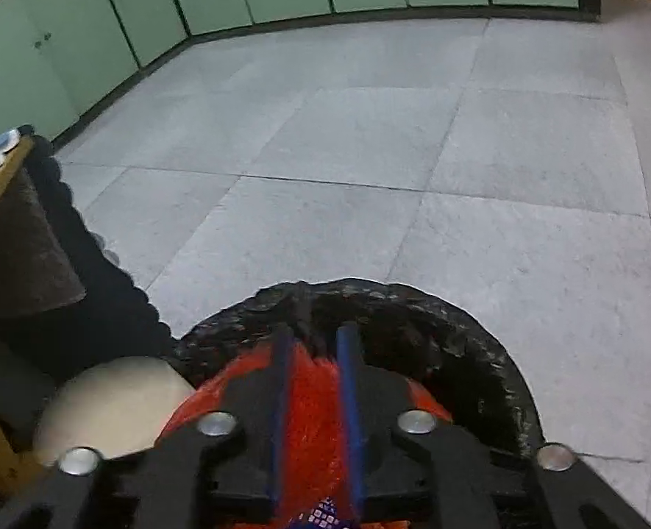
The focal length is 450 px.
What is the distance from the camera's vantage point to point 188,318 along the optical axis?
2.859 ft

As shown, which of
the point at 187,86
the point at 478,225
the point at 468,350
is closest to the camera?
the point at 468,350

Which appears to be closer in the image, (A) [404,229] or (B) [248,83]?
(A) [404,229]

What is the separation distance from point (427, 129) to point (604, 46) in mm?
852

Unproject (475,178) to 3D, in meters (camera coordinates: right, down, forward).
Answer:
(0.333, -0.186, 0.951)

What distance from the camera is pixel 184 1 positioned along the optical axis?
2128mm

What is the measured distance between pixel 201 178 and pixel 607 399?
1119 mm

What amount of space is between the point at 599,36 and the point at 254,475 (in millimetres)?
1846

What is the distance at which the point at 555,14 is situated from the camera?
145.6cm

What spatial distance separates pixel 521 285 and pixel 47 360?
0.805 metres

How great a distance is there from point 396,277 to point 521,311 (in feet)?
0.772

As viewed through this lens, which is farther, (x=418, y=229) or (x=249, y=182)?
(x=249, y=182)

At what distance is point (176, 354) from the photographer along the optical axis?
1.295 feet

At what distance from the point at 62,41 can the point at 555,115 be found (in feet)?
6.513

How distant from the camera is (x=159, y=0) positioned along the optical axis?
80.59 inches

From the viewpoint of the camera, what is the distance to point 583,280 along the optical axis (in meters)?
0.700

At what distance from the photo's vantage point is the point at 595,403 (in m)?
0.554

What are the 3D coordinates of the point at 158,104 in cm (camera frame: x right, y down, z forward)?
(-72.5, -68.4, 177.6)

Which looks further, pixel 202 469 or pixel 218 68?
pixel 218 68

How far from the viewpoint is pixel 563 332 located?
0.649 m

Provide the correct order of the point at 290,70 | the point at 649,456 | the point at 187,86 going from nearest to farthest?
the point at 649,456, the point at 290,70, the point at 187,86

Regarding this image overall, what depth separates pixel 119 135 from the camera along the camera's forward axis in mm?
1649

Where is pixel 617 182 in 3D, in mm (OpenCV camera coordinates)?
(640, -164, 828)
